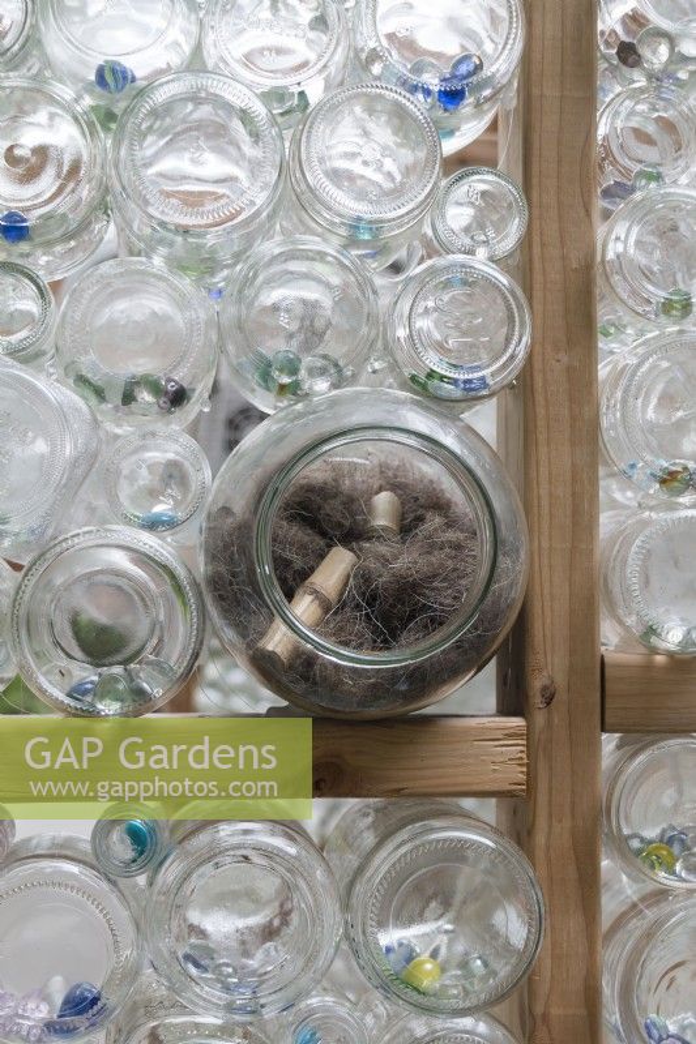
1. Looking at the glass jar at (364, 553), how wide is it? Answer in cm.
15.0 centimeters
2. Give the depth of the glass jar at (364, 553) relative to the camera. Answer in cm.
75.2 centimeters
